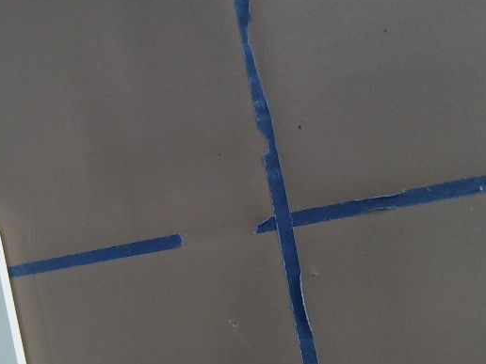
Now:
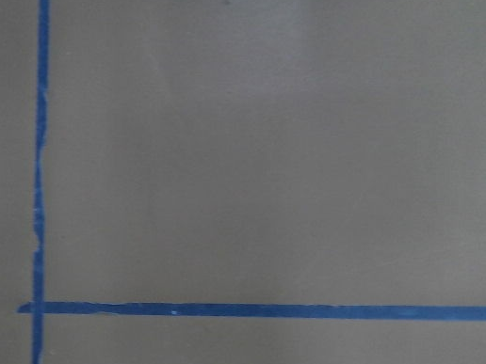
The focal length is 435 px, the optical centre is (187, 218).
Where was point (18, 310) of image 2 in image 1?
[258, 230]
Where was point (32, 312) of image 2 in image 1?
[277, 229]
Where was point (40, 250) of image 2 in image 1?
[271, 151]
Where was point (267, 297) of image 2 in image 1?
out of view
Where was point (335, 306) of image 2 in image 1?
out of view
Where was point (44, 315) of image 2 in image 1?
[294, 229]
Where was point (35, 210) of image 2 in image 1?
[255, 103]
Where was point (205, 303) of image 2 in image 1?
out of view
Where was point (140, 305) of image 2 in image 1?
[428, 188]
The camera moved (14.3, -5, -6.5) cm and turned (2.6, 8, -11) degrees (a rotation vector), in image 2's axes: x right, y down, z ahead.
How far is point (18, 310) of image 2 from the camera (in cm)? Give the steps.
Same point in image 1: (258, 230)
Lens distortion: small
Corrected for the turn = (258, 230) rotated by (-2.6, -8, 11) degrees = (192, 257)
Shift in x = 192 − 18 = 174 px
Pixels from centre = 192 − 187 = 5 px
Depth = (focal length × move right − pixels from centre × move ahead) / shift = (435 × 14.3 − 5 × (-6.5)) / 174 = (6220.5 − (-32.5)) / 174 = 6253 / 174 = 35.9 cm
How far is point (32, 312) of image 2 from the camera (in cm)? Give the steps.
Same point in image 1: (277, 229)
Lens distortion: small
Corrected for the turn = (277, 229) rotated by (-2.6, -8, 11) degrees = (210, 259)
Shift in x = 210 − 32 = 178 px
Pixels from centre = 210 − 187 = 23 px
Depth = (focal length × move right − pixels from centre × move ahead) / shift = (435 × 14.3 − 23 × (-6.5)) / 178 = (6220.5 − (-149.5)) / 178 = 6370 / 178 = 35.8 cm
